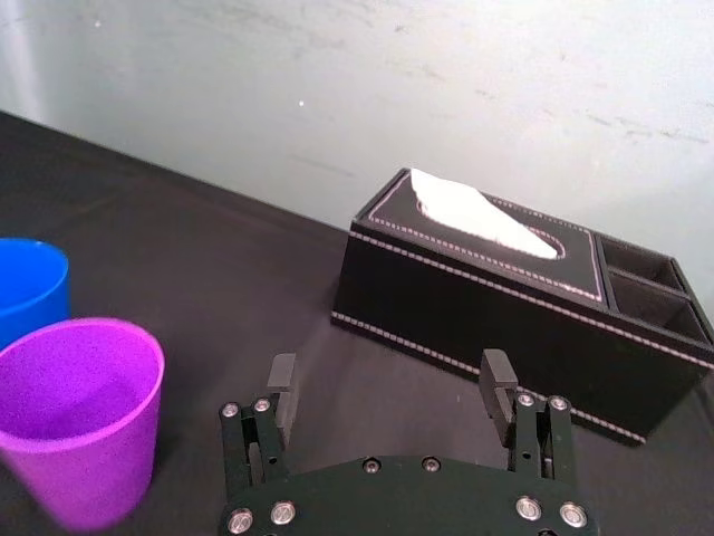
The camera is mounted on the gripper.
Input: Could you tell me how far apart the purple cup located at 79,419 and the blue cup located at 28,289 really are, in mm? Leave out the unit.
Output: 84
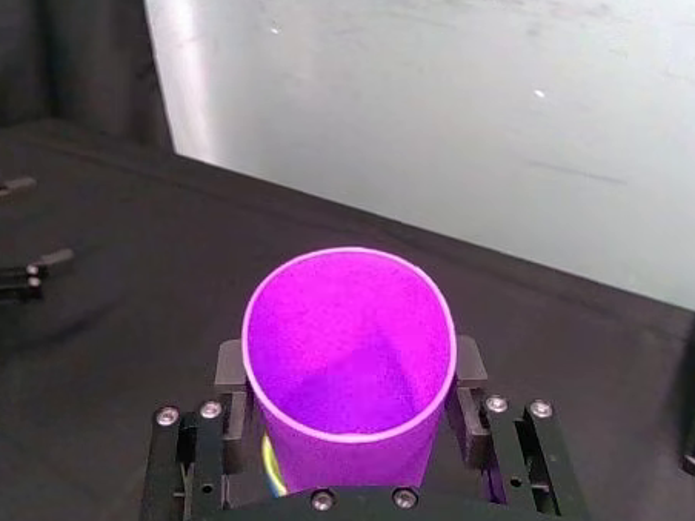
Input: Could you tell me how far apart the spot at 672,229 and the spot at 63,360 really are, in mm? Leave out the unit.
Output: 640
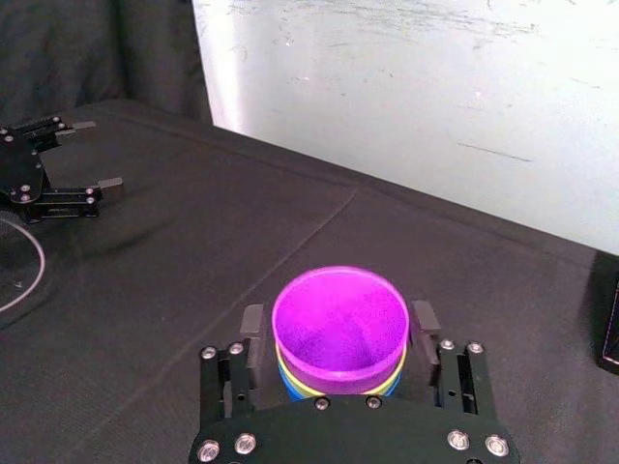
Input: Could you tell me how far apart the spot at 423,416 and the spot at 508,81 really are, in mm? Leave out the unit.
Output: 600
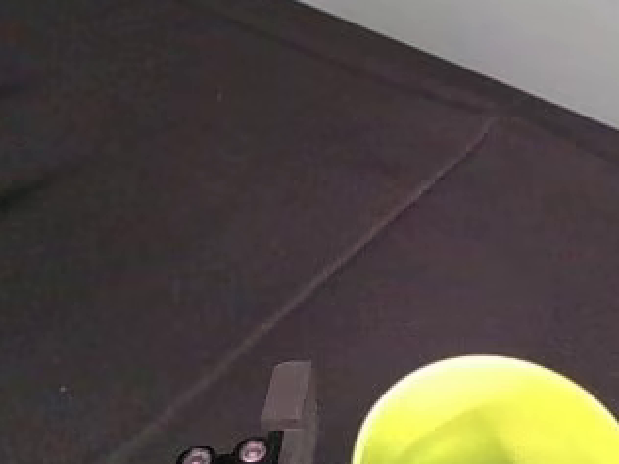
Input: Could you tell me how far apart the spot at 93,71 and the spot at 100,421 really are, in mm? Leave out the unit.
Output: 254
